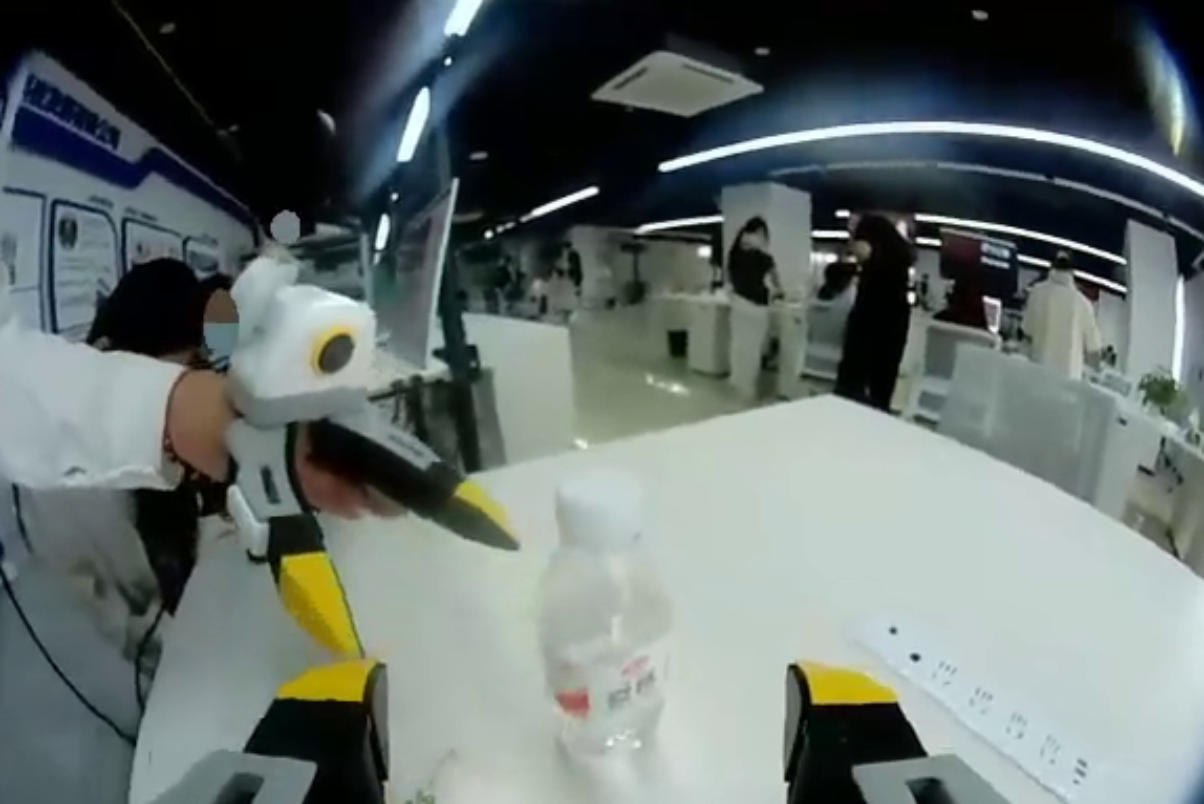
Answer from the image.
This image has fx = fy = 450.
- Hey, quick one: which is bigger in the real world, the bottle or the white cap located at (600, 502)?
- the bottle
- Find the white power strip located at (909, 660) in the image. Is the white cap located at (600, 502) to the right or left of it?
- left
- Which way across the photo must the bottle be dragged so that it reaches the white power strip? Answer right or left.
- right
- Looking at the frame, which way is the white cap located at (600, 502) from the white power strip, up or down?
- up
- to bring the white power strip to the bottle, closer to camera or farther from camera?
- closer
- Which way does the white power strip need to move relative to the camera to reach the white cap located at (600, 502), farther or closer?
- closer
